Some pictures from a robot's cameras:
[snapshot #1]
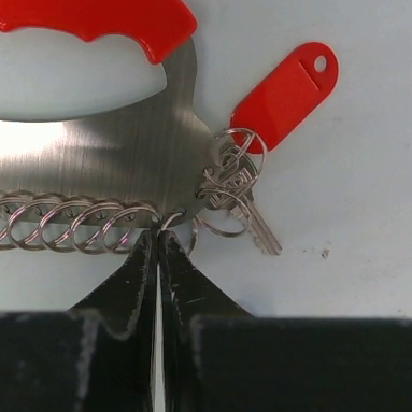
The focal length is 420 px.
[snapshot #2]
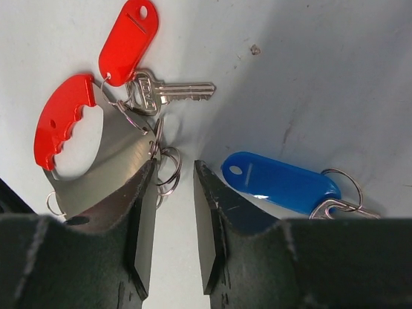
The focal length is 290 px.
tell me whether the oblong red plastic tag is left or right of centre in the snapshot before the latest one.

Right

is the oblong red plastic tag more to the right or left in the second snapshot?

Left

